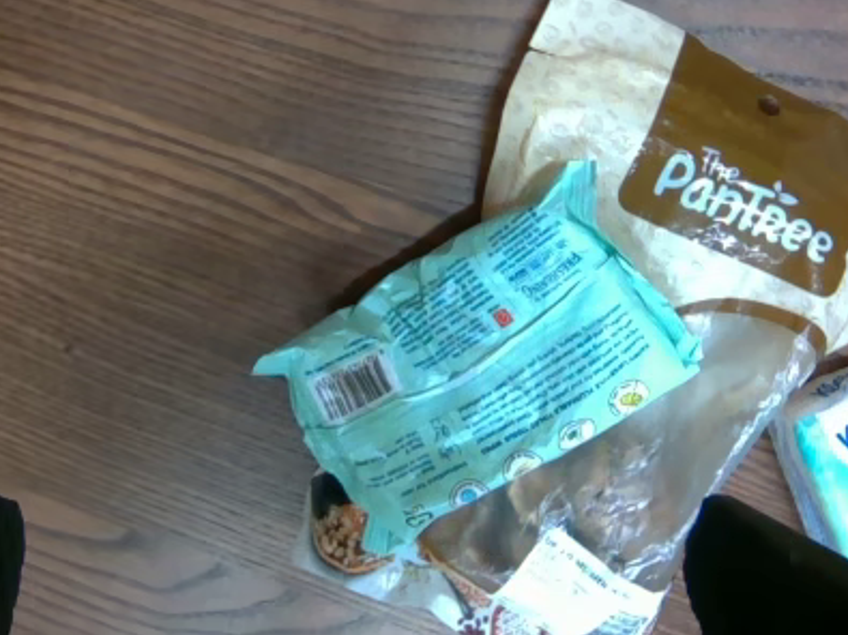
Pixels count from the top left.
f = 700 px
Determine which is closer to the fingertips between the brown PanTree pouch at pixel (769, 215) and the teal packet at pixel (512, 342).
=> teal packet
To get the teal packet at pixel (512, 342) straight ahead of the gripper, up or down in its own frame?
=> down
